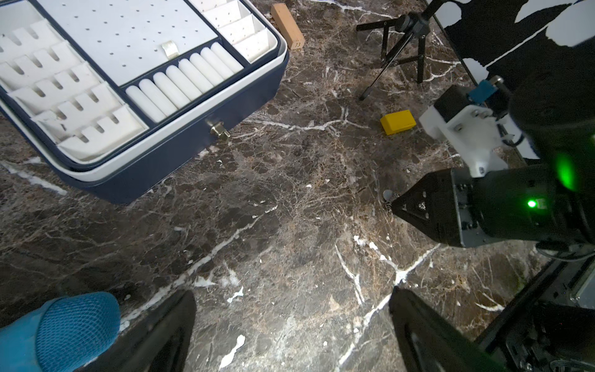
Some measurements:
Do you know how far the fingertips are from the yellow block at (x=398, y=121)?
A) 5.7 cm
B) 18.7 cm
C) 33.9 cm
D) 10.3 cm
C)
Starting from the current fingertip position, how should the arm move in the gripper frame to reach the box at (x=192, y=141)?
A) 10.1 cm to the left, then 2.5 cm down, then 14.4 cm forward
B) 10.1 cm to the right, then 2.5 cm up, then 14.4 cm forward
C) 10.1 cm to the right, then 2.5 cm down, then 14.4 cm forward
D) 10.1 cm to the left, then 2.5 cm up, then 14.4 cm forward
D)
